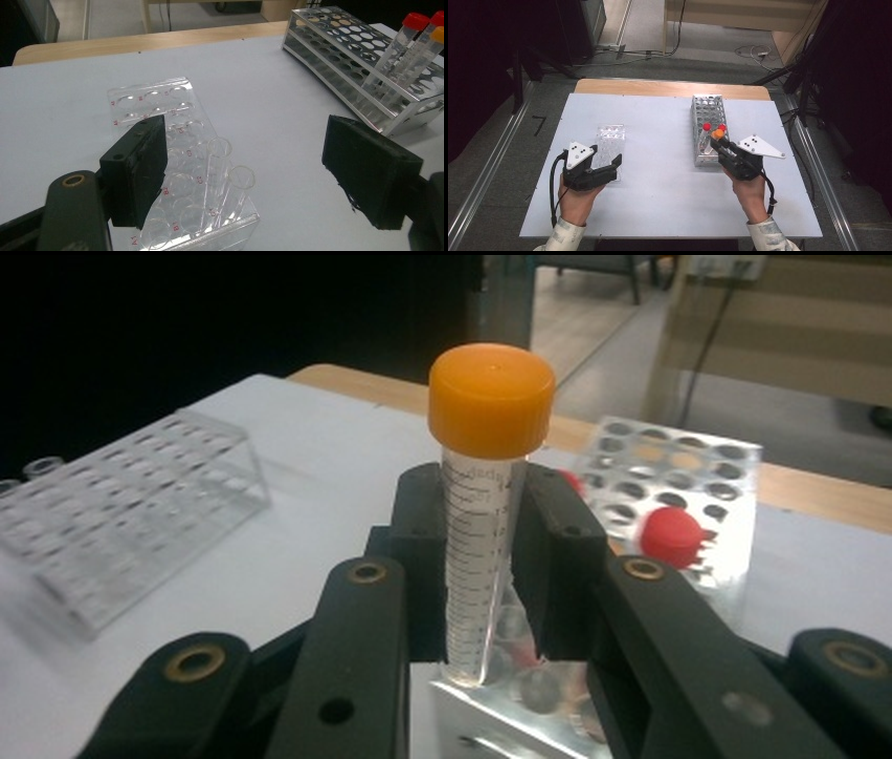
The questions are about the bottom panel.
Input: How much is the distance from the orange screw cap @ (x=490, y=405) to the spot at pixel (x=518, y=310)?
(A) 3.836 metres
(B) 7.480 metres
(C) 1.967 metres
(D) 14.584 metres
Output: C
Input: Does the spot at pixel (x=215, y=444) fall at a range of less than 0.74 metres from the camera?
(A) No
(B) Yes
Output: B
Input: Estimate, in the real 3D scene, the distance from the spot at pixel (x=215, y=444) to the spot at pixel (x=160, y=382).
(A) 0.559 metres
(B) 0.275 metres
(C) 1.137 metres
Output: A
